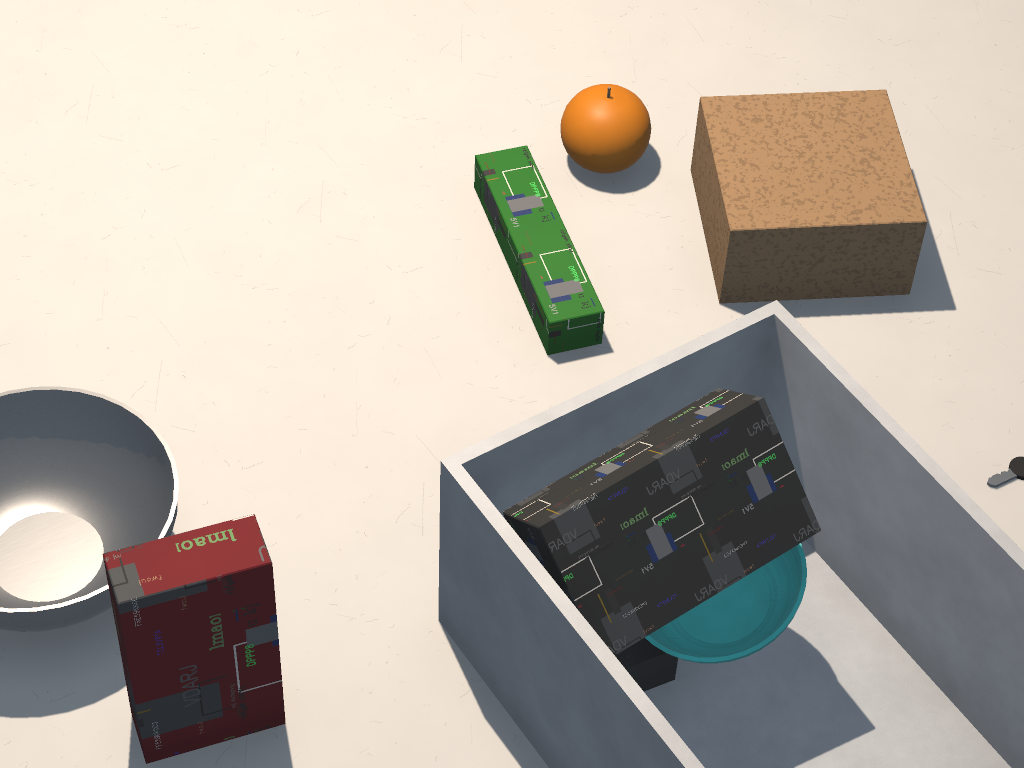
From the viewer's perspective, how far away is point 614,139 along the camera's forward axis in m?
1.712

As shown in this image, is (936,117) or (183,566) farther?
(936,117)

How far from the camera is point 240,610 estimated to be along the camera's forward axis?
130.3 cm

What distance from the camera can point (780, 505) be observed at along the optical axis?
1.347 meters

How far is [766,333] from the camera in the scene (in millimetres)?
1442

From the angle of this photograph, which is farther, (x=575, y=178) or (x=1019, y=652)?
(x=575, y=178)

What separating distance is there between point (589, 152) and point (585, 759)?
56.4 centimetres

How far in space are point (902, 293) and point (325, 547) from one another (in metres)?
0.496

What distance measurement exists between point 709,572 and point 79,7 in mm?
850

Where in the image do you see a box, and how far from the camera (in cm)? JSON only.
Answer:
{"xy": [669, 516], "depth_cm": 132.0}

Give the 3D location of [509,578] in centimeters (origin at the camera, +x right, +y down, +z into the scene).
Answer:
(-0.2, 11.7, 132.0)

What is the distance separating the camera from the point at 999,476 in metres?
1.562

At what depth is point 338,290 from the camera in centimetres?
166.5

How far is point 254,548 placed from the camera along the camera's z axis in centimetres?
128.5

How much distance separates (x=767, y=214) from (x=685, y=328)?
4.19 inches

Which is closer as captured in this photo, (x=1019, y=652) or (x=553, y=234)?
(x=1019, y=652)

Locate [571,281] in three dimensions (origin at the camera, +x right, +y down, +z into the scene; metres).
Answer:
(0.044, -0.076, 1.629)

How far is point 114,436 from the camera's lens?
4.947 ft
